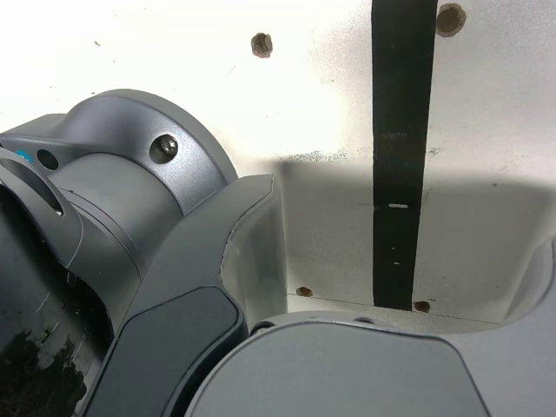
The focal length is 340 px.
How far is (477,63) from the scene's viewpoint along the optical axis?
0.11m

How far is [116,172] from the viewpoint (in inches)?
5.59

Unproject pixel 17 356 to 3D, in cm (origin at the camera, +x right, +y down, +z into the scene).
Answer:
(-7.4, 4.2, 9.7)

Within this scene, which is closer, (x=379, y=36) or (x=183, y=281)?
(x=183, y=281)

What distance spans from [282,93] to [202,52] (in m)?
0.04

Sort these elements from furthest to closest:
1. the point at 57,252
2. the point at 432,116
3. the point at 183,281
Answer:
the point at 432,116, the point at 57,252, the point at 183,281

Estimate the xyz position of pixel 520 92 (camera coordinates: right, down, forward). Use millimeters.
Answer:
(81, -39, 111)

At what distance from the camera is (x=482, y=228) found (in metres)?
0.14

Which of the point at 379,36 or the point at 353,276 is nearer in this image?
the point at 379,36

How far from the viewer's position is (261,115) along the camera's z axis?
5.68 inches

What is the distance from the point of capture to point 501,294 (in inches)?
6.27

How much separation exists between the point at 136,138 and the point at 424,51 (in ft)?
0.39

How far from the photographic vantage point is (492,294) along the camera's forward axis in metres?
0.16

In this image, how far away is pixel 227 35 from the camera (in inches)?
5.08

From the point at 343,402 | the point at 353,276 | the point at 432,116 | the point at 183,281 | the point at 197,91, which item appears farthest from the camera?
the point at 353,276

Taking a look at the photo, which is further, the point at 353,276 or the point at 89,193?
the point at 353,276

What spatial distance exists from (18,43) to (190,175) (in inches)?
4.17

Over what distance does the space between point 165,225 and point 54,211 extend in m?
0.05

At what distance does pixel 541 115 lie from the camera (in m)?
0.11

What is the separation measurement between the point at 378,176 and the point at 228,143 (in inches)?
2.70

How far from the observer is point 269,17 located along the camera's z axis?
12.1cm

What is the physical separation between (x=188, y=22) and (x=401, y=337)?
0.432ft

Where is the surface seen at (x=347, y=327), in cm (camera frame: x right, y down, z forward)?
(1.3, 2.1, 6.1)
